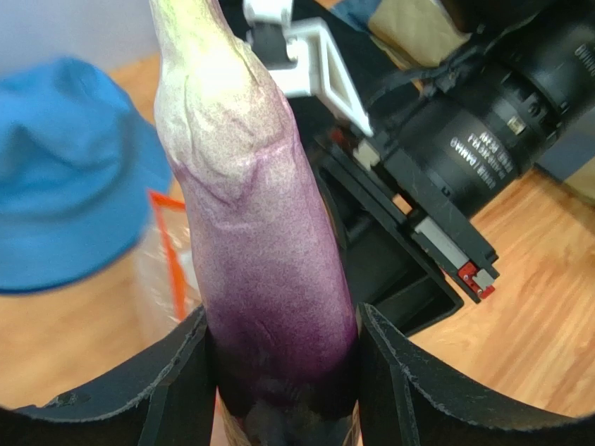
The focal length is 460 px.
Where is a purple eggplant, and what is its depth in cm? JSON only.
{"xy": [265, 251], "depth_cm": 11.0}
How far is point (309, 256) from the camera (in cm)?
11.4
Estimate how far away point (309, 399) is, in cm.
12.6
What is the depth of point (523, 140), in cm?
18.9
